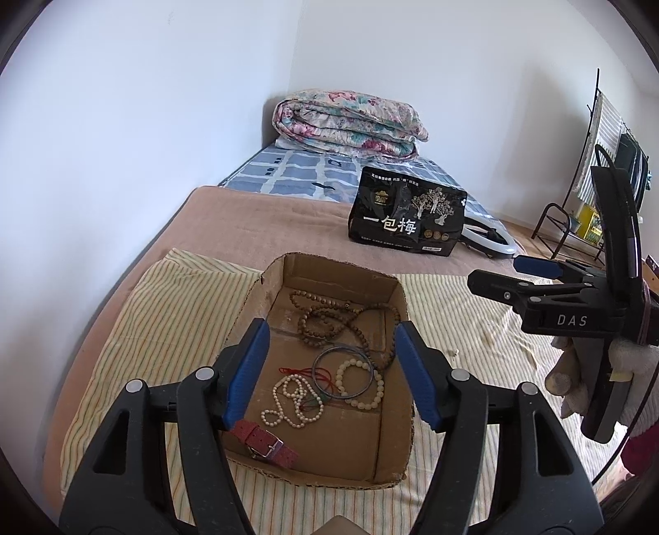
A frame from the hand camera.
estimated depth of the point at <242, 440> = 0.15 m
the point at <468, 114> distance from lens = 1.37 m
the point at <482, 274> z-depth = 0.16 m
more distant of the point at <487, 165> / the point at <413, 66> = the point at <487, 165>
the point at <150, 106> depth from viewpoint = 0.30 m
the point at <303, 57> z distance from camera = 1.20 m
